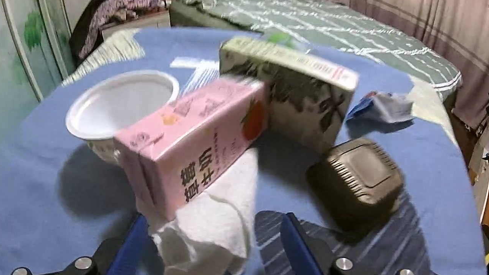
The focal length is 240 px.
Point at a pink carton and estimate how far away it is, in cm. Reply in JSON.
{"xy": [182, 147], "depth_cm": 12.2}
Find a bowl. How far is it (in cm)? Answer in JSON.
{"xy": [119, 102], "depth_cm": 20.9}
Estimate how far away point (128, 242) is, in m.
0.09
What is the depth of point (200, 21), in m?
1.34
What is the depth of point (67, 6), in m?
1.51
